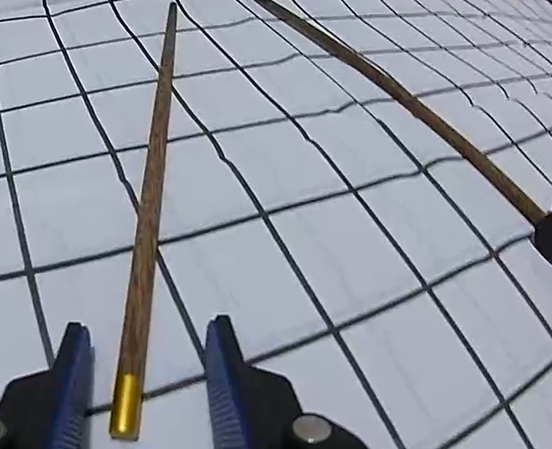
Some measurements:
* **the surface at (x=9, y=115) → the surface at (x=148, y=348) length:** 12.5 cm
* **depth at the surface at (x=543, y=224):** 18.4 cm
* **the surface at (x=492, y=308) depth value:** 16.1 cm
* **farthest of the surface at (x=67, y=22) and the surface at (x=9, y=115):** the surface at (x=67, y=22)
